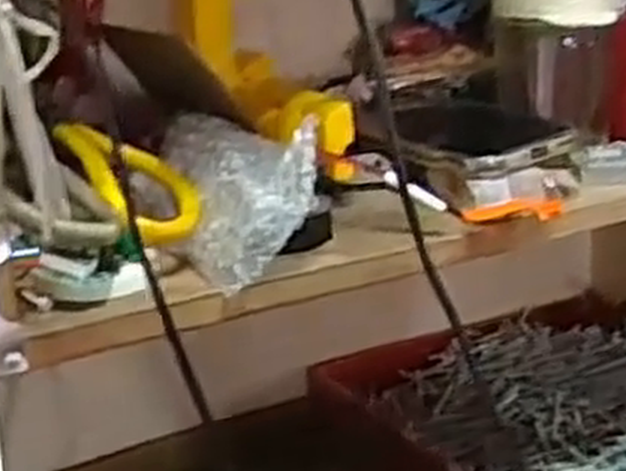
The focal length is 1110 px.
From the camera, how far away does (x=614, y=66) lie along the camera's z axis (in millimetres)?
710

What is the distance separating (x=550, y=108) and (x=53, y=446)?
0.407m

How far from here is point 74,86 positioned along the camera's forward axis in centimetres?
64.2

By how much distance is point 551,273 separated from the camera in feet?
3.132

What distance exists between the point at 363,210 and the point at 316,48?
0.632 ft

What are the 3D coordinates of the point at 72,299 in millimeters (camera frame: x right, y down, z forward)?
(-110, 29, 507)

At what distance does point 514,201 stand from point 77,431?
0.359 meters

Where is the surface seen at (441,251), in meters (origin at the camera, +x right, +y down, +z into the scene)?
(0.068, 0.008, 0.593)

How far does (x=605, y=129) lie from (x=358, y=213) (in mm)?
183

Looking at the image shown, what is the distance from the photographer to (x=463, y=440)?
2.661 feet

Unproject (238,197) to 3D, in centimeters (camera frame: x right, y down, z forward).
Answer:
(-3.6, -1.9, 54.1)

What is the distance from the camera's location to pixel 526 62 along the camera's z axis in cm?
71.5

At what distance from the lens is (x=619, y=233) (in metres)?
0.914

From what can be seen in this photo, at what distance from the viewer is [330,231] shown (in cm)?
58.3

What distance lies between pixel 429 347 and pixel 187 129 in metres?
0.359

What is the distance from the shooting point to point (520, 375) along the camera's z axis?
2.881 ft

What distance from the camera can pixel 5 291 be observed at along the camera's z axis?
1.576 ft
